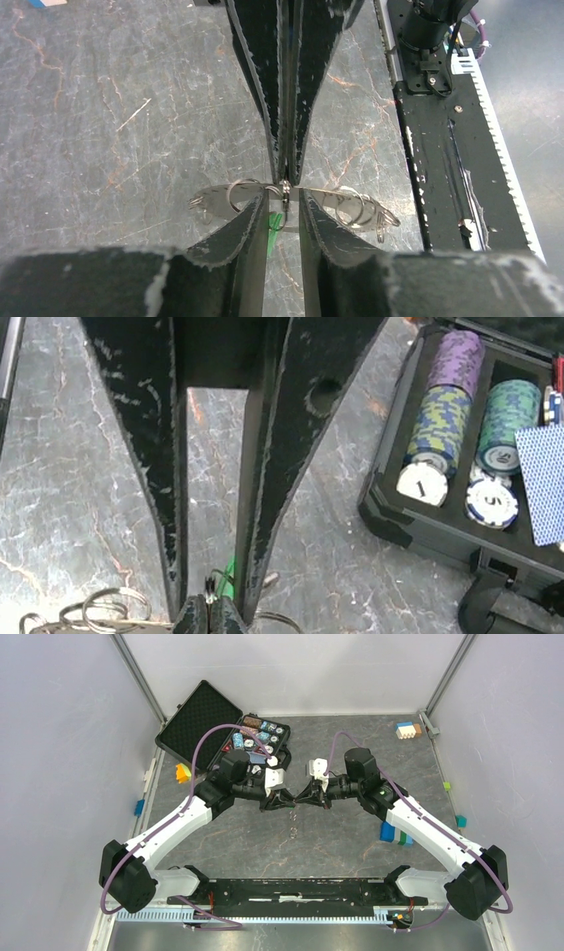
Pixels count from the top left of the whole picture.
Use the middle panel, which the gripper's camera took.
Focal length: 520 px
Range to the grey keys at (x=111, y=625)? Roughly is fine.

38 cm

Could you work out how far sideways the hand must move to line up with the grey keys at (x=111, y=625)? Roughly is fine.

left by 7 cm

